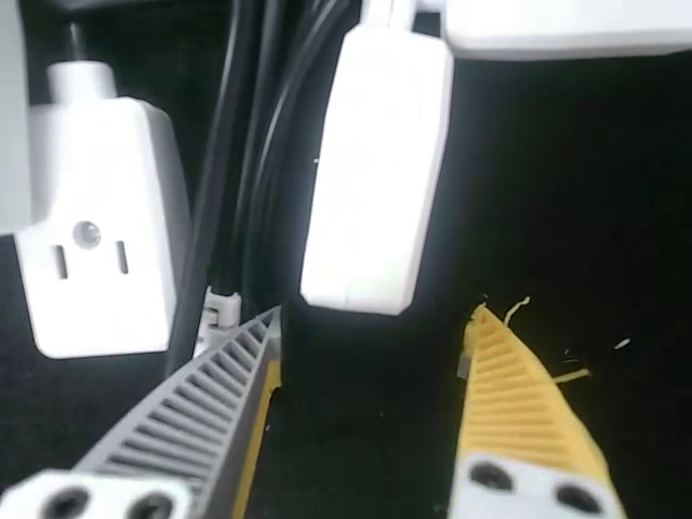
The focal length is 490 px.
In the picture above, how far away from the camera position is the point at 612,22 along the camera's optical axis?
0.08 meters

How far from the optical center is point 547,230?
11.7cm

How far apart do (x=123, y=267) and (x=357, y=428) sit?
0.243 ft

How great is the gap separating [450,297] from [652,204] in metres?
0.05

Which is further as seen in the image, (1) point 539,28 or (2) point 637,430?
(2) point 637,430

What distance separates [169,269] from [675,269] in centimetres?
11.6

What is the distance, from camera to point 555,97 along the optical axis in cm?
10.9

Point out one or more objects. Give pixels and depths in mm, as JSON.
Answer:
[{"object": "white outlet socket", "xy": [92, 239], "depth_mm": 94}, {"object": "white block", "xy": [373, 174], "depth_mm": 82}]

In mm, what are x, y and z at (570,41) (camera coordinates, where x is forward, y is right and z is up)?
(84, 40, 36)

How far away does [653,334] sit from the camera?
12.3 cm

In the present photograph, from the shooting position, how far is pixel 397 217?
0.272 feet

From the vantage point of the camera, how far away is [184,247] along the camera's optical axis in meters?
0.10

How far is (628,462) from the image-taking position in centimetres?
13.3

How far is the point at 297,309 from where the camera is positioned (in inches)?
4.87

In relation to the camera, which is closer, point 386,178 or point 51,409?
point 386,178

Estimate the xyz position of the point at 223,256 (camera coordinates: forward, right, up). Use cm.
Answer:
(11.2, -2.5, -0.1)

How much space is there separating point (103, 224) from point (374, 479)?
0.10 metres

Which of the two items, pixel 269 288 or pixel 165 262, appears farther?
pixel 269 288
